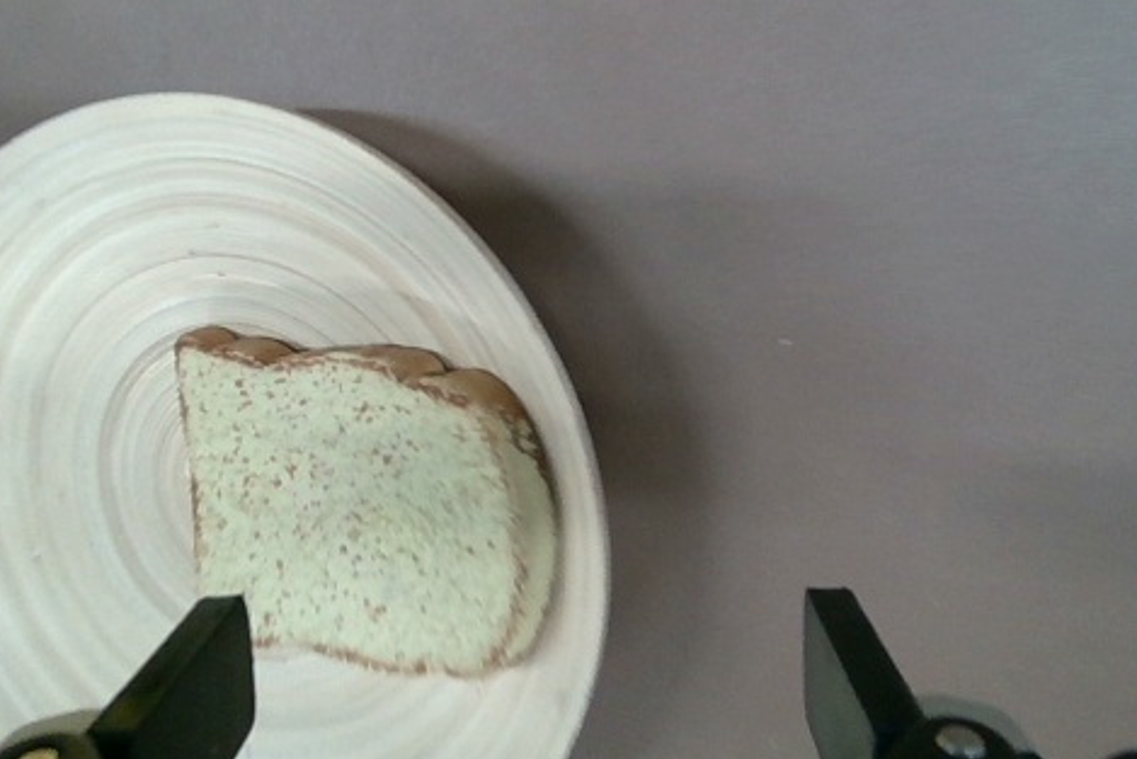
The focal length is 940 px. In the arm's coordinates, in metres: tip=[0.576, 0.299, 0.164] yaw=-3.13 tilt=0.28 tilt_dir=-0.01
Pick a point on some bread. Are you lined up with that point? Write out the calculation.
Bread: pixel (364, 505)
Where the gripper would land: (683, 394)
Gap right in the picture: about -0.103 m
Gap up in the picture: about -0.036 m
Picture right, in the arm's axes = (cos(yaw), sin(yaw)) = (cos(-3.13), sin(-3.13)) = (-1.000, -0.012)
Picture up, in the arm's axes = (-sin(yaw), cos(yaw)) = (0.012, -1.000)
Move = gap right * picture right + gap up * picture up = -0.103 * (-1.000, -0.012) + (-0.036) * (0.012, -1.000) = (0.103, 0.037) m
Goal = tip + move = (0.576, 0.299) + (0.103, 0.037) = (0.679, 0.336) m
Distance to move = sqrt(0.103^2 + 0.037^2) = 0.109 m
Lined up (within 0.02 m)? 0.109 >= 0.02, so no
